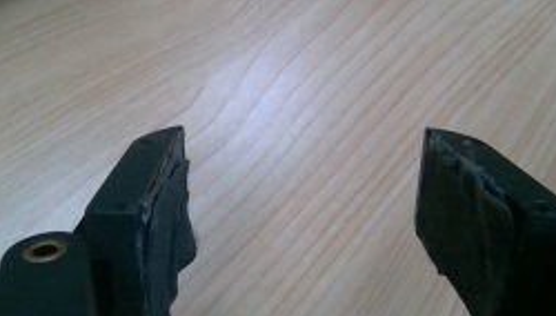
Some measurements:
With point (299,147) as zero, what's the depth of point (539,150)?
3.5 cm.

Could you estimate how far point (210,303) is from the camera?
14.4 cm.

Give me the depth of point (205,114).
17.1 cm.

Estimate depth: point (21,170).
14.4 cm.

For this image, determine the depth of point (201,54).
18.2 cm.

